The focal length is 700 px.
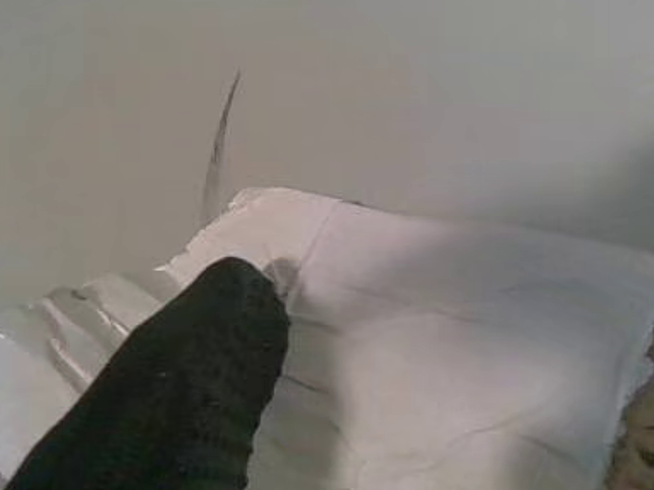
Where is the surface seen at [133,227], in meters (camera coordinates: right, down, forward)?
(-0.037, -0.003, 0.141)

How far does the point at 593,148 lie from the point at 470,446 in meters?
0.058

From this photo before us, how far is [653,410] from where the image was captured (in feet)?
0.254

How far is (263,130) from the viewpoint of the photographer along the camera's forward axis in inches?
5.58

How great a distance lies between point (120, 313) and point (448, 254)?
0.053m

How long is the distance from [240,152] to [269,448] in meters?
0.063

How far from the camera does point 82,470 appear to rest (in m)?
0.064

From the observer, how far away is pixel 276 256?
4.55 inches

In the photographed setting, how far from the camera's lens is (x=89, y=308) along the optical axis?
4.49 inches

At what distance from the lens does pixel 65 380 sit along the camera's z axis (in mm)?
109

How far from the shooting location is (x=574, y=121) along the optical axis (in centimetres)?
11.7

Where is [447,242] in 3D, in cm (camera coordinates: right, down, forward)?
(1.8, 0.0, 10.4)

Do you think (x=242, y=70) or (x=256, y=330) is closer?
(x=256, y=330)

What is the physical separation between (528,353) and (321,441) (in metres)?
0.032

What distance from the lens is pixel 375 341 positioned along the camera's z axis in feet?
0.328

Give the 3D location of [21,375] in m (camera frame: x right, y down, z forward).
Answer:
(-0.045, 0.019, 0.108)

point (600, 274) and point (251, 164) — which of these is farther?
point (251, 164)

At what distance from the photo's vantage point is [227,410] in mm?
85

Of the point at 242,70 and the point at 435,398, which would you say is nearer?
the point at 435,398

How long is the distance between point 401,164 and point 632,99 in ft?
0.140

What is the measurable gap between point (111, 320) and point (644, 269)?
8.0 cm
